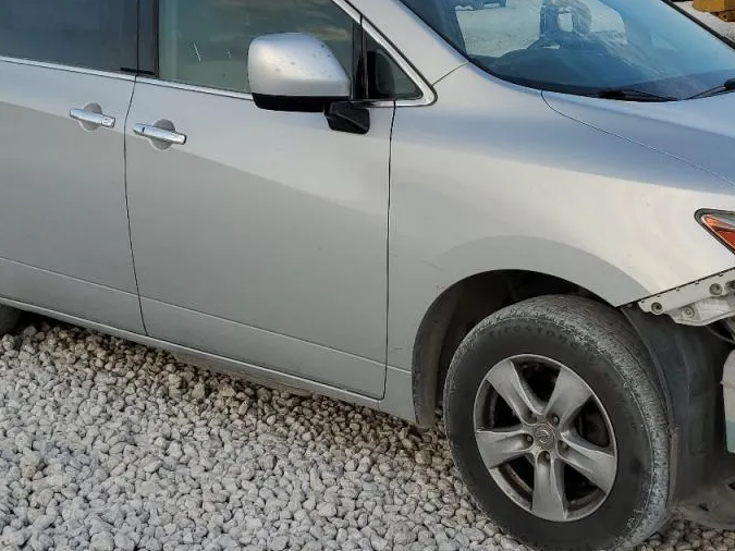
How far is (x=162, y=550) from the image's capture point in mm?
3734

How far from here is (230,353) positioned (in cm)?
428

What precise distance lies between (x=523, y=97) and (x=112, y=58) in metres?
1.75

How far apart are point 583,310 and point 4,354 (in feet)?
10.1

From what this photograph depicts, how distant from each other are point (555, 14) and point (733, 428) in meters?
1.62

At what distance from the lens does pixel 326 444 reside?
4434 millimetres

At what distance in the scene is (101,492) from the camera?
4.14m

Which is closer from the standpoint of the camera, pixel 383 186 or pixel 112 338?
pixel 383 186

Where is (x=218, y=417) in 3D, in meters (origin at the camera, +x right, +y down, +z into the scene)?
(-0.57, 0.55, 4.71)

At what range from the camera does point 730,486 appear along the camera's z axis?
3.39m

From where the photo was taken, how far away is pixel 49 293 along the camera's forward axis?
4.92 meters

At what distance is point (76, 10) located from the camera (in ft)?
15.4

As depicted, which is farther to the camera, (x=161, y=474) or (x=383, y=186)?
(x=161, y=474)

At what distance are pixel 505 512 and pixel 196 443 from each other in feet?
4.47

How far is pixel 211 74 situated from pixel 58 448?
1495mm

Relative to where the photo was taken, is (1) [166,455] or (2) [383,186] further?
(1) [166,455]

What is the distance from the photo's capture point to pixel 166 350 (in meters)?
4.58

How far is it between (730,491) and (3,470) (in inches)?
98.1

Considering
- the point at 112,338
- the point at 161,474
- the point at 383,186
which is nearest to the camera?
the point at 383,186

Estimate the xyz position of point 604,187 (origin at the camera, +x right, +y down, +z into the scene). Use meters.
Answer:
(0.64, -0.23, 3.18)

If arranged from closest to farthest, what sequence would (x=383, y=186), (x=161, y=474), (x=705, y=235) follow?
1. (x=705, y=235)
2. (x=383, y=186)
3. (x=161, y=474)

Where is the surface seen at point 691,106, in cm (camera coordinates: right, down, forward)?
(97, -50, 351)

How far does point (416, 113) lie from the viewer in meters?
3.60
